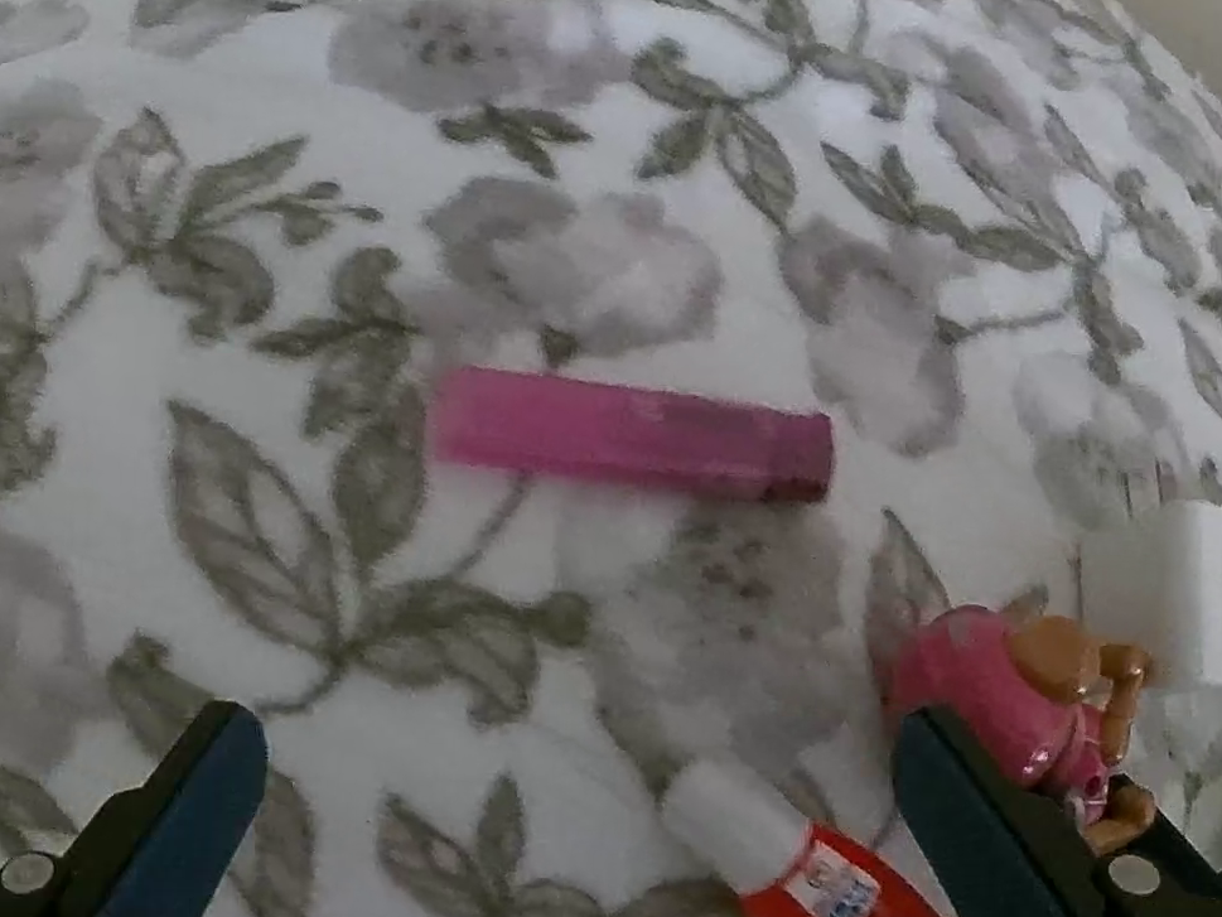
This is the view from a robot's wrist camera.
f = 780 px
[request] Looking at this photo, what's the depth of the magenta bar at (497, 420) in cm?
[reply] 14.7
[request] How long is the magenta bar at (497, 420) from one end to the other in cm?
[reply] 8.2
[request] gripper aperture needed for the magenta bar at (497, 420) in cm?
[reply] 1.9
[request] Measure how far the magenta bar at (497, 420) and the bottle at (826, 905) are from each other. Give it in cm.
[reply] 10.9
